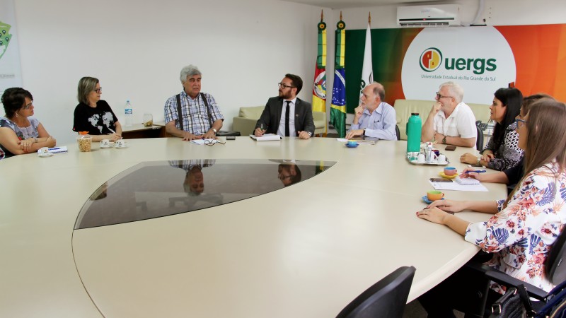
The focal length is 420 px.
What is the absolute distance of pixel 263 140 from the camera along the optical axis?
392 centimetres

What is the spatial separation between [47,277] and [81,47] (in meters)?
4.18

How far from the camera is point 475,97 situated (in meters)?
7.12

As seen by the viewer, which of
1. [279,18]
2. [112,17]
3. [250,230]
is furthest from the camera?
[279,18]

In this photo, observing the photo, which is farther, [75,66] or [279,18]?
[279,18]

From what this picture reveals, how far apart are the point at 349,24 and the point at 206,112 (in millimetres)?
4858

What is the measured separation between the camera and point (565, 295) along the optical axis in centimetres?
150

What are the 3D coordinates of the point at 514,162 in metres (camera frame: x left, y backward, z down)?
(-1.58, -2.89, 0.02)

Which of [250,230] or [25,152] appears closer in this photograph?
[250,230]

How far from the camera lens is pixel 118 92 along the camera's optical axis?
17.7 feet

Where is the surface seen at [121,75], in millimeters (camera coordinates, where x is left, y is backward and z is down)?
(2056, -5402, -1057)

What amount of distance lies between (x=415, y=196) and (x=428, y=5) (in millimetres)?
6047

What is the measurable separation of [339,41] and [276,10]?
139 cm

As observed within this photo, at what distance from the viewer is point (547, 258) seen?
1794 millimetres

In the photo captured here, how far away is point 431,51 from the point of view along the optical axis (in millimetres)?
7516

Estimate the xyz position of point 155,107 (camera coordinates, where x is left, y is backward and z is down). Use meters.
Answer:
(1.75, -5.83, -0.71)

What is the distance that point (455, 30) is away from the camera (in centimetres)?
721

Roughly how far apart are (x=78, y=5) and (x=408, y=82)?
5538 millimetres

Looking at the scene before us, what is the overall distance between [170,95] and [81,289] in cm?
483

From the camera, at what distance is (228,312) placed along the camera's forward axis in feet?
4.17

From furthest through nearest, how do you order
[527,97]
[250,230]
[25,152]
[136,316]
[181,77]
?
[181,77] → [25,152] → [527,97] → [250,230] → [136,316]

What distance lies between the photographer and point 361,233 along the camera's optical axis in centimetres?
182

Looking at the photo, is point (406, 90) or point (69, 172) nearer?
point (69, 172)
